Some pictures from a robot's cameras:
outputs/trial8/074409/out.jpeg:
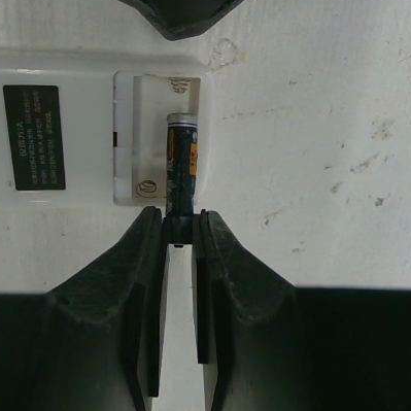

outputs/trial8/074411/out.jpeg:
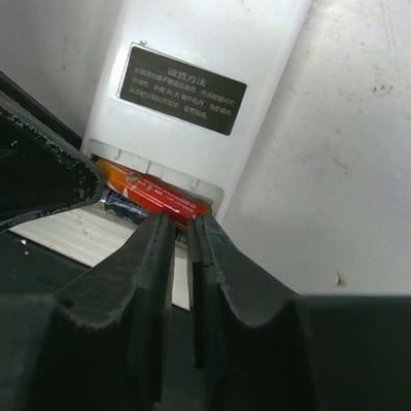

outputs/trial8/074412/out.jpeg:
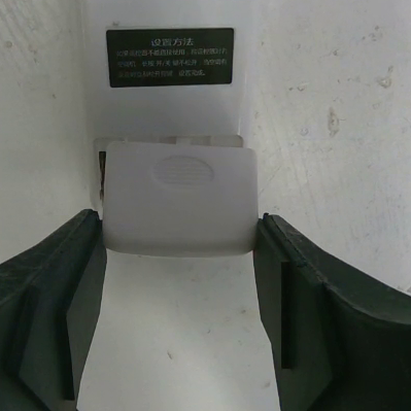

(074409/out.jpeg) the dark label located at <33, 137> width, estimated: 1.7 cm.
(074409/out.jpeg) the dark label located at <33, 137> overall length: 3.6 cm.
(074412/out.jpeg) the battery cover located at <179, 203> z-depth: 13.8 cm.
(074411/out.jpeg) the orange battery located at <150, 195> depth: 15.2 cm.
